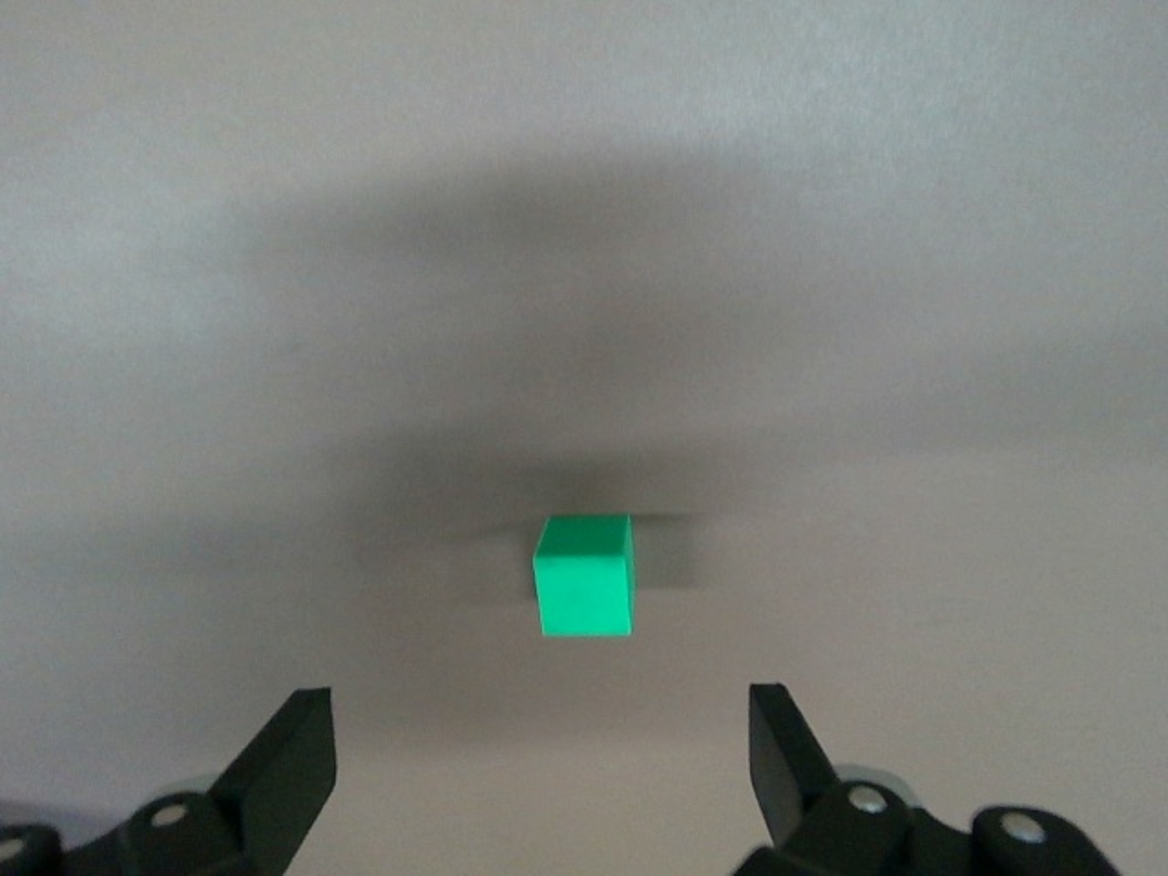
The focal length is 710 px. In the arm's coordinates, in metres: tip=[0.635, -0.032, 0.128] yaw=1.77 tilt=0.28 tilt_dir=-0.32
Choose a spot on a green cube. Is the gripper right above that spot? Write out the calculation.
Green cube: at (586, 579)
Going straight down, the gripper lands at: (603, 474)
Error right in the image ≈ -0.003 m
Error up in the image ≈ -0.029 m
Image right, in the arm's axes = (cos(yaw), sin(yaw)) = (cos(1.77), sin(1.77)) = (-0.198, 0.980)
Image up, in the arm's axes = (-sin(yaw), cos(yaw)) = (-0.980, -0.198)
Move = error right × image right + error up × image up = -0.003 × (-0.198, 0.980) + (-0.029) × (-0.980, -0.198) = (0.029, 0.003) m
Goal = tip + move = (0.635, -0.032) + (0.029, 0.003) = (0.664, -0.029) m
Length of the move = √(0.029² + 0.003²) = 0.029 m
Lined up (within 0.02 m)? 0.029 ≥ 0.02, so no
